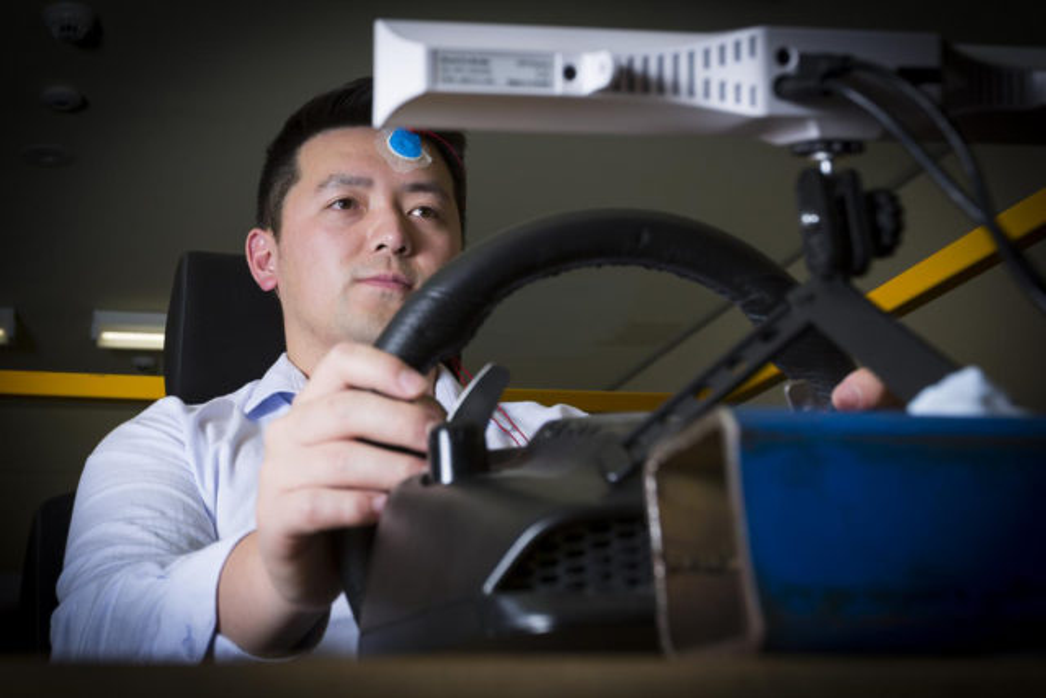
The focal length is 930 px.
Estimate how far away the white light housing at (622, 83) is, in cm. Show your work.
Edge pixels: (371, 58), (940, 69)
True size ≈ 21.0 cm
Apparent size = √((940 - 371)² + (69 - 58)²) = 569 px
Depth = focal length · true size / apparent size = 930 · 21.0 / 569 = 34.3 cm
